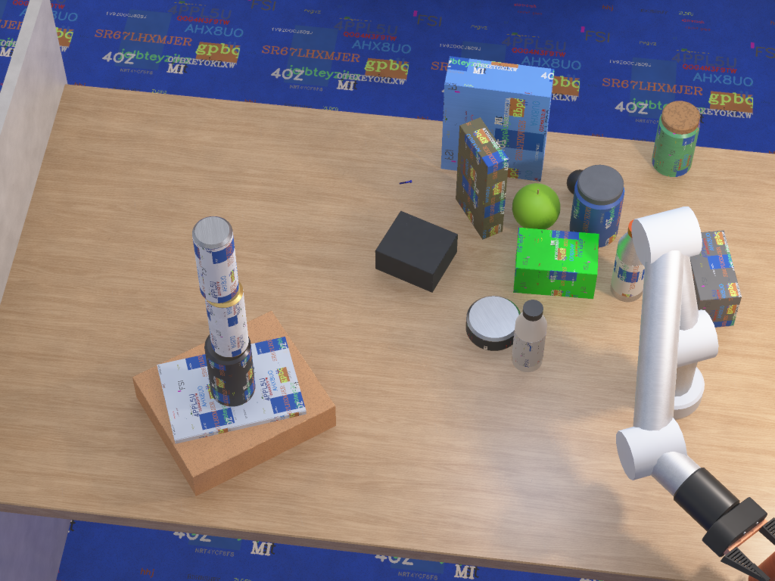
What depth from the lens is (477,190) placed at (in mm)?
2923

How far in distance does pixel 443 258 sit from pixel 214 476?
50.9cm

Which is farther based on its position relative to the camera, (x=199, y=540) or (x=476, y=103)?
(x=199, y=540)

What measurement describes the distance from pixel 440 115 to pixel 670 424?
1651mm

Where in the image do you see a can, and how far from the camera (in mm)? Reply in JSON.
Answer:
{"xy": [216, 259], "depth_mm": 2443}

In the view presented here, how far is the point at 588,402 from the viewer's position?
2.824 m

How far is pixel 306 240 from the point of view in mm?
2994

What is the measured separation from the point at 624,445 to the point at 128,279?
84.4 cm

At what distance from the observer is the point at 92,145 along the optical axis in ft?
10.181

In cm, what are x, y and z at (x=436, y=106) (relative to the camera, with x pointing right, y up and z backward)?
(10.9, 41.0, -415.4)

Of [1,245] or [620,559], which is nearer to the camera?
[620,559]

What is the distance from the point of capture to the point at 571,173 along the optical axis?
3.027 metres

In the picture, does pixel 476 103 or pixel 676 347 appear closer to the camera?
pixel 676 347

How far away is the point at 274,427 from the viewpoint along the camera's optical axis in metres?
2.731

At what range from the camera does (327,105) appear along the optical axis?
13.631 ft

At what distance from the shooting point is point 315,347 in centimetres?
287.8

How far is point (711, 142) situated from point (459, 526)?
1658mm

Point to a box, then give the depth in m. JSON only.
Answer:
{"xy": [716, 280], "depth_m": 2.853}

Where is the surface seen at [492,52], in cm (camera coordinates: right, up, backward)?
(23.8, 54.1, -424.4)
